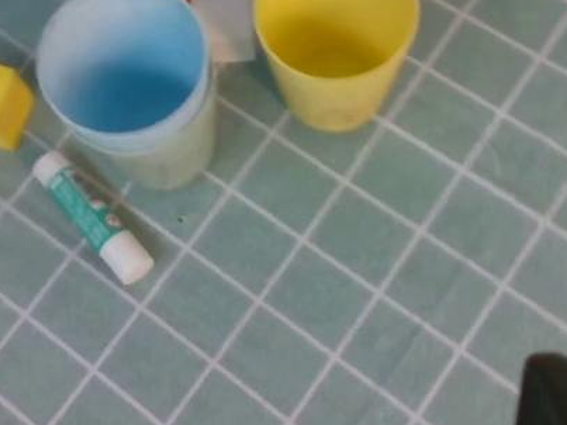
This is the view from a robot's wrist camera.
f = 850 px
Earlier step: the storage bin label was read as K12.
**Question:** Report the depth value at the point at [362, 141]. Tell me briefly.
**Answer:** Estimated at 50 cm.

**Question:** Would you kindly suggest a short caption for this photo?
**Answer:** Cups and a small tube on tiles

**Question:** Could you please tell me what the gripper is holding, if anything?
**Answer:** Nothing that can be seen

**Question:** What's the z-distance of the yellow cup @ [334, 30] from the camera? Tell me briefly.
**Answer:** Around 49 cm.

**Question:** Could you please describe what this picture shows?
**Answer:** A yellow cup, a pale container with a blue inside, a green and white tube and part of a yellow object sit on a grey-green tiled surface, with something dark at the lower right edge.

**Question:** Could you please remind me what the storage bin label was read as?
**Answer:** The storage bin label was read as K12.

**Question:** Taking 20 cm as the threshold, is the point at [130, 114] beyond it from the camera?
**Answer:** yes

